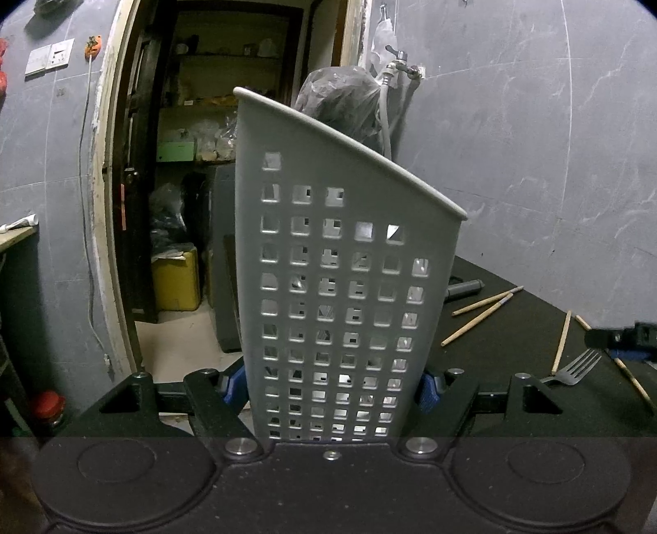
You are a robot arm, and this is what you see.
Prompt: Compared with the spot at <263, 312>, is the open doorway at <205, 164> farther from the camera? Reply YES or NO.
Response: YES

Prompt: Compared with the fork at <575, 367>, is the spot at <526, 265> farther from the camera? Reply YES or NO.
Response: YES

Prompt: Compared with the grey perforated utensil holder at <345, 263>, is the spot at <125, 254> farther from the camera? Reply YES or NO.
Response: YES

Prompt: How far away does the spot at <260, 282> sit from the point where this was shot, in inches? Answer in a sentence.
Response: The distance between the lens and the spot at <260, 282> is 3.7 in.

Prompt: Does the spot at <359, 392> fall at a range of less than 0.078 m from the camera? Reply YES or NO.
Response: NO

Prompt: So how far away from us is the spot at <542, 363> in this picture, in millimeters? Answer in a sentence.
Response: The spot at <542, 363> is at a depth of 265 mm.

